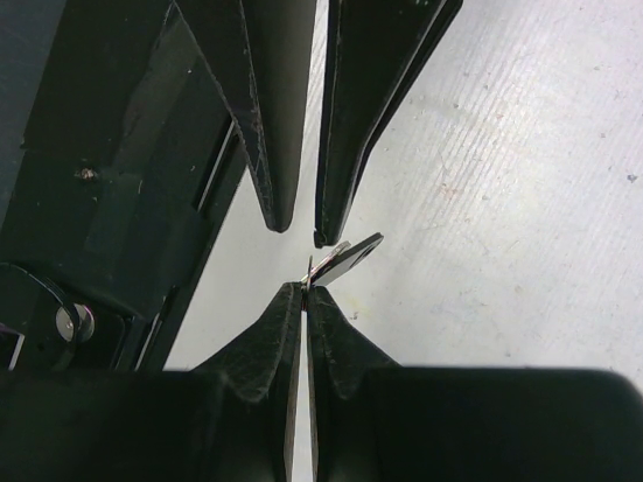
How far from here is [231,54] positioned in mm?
88

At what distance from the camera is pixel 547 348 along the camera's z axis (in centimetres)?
29.6

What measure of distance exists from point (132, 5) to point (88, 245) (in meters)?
0.166

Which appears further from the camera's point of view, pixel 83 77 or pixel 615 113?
pixel 83 77

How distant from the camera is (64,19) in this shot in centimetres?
30.4

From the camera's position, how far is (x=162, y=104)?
304mm

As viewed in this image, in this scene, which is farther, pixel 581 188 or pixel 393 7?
pixel 581 188

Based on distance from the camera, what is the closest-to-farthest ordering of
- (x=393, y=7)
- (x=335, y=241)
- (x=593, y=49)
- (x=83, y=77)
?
(x=393, y=7) → (x=335, y=241) → (x=593, y=49) → (x=83, y=77)

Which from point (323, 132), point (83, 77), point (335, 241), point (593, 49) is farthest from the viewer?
point (83, 77)

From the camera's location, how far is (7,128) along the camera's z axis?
31.9 centimetres

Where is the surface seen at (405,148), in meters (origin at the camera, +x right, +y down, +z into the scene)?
(0.053, -0.058, 0.291)

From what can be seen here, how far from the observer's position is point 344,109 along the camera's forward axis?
0.093 m

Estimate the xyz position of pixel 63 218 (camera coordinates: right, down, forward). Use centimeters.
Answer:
(-18.4, -1.6, 32.2)

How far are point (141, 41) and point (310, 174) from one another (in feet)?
0.471

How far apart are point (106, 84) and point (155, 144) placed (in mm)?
52

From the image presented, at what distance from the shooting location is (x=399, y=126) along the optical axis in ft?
0.951

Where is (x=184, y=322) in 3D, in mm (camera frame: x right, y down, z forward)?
(-96, 58, 322)

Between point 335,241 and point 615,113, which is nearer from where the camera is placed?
point 335,241

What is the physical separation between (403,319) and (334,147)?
0.221 m

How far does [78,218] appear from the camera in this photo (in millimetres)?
321

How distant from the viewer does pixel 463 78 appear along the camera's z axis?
0.282 meters

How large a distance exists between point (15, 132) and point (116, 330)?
158 millimetres

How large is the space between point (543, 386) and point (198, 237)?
0.302 meters
